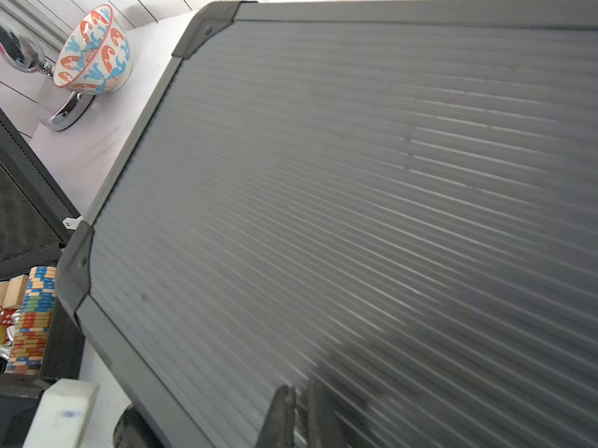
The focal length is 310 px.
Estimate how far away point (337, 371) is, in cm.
10.5
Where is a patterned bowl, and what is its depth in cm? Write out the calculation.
Location: (94, 66)
Edge pixels: (78, 91), (118, 24)
Size in the image = √((118 - 78)² + (91 - 24)²) = 78 px
Physical size ≈ 10.2 cm
Distance from the camera = focal length · physical size / size in the image = 310 · 10.2 / 78 = 40.5 cm
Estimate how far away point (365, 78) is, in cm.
13.3
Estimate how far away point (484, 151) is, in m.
0.103
